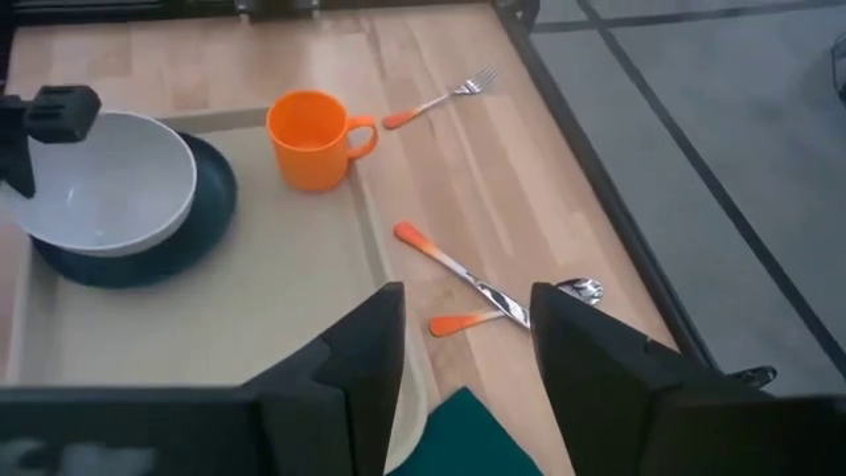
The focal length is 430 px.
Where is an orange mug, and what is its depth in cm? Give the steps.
Position in the image: (309, 124)
Endpoints: (279, 98), (347, 167)
Size in pixels = √((347 - 279)² + (167 - 98)²) = 97 px
True size ≈ 10.5 cm
Depth = focal length × true size / size in pixels = 430 × 10.5 / 97 = 46.5 cm
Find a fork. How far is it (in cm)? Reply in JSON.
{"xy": [477, 83], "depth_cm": 66.1}
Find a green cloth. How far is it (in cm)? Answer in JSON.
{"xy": [465, 448], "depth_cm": 41.1}
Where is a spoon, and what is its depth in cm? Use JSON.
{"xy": [588, 290], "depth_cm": 50.7}
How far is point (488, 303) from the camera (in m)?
0.492
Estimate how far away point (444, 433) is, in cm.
41.5
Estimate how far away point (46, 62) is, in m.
0.567
